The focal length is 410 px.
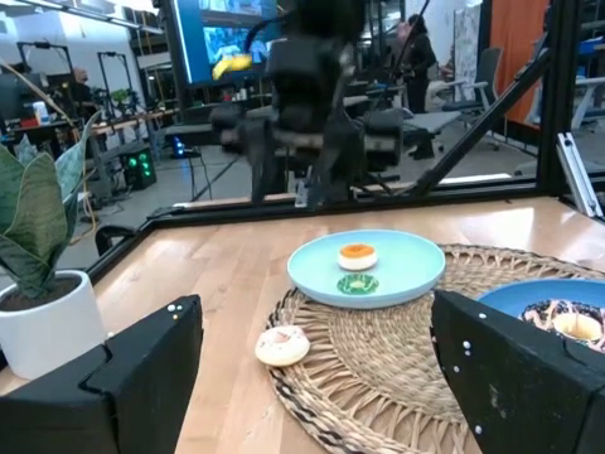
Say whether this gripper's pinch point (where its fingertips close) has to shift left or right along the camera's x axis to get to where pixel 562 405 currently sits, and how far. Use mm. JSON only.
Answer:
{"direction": "right", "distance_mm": 37}

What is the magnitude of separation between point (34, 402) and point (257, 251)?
57.9 centimetres

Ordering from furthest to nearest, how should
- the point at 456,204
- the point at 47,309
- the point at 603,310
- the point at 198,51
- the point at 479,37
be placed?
1. the point at 479,37
2. the point at 198,51
3. the point at 456,204
4. the point at 47,309
5. the point at 603,310

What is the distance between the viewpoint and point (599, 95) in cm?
418.2

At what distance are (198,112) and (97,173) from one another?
2925 mm

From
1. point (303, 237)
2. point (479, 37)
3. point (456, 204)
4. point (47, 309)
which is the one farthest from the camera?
point (479, 37)

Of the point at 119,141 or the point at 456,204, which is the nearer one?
the point at 456,204

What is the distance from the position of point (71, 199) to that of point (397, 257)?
37.9 cm

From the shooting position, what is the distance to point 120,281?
0.568 m

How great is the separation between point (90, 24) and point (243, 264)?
16.671ft

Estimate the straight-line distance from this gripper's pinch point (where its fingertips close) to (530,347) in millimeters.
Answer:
52

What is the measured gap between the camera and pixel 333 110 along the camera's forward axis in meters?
0.375

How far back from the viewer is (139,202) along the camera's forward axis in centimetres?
362.5

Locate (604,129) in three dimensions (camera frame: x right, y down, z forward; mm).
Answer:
(2808, -911, 3971)

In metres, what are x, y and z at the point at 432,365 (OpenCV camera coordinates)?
(0.108, 0.115, 0.345)

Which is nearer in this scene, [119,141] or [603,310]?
[603,310]

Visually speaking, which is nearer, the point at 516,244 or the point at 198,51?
the point at 516,244

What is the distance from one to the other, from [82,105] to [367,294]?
4.230 meters

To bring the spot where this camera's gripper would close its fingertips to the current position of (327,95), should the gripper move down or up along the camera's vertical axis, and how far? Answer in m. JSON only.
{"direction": "up", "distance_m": 0.137}

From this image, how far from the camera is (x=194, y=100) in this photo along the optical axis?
48.62 inches

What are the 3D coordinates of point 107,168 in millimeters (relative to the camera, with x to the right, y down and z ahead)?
(-1945, -585, 3945)

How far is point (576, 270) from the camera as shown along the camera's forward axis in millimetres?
465

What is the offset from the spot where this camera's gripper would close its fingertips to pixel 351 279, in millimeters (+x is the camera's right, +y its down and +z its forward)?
(50, 38, 348)

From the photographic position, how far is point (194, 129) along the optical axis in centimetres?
115.8

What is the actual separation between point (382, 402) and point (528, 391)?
0.860 ft

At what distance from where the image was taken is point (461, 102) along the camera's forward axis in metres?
3.746

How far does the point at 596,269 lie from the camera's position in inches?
18.46
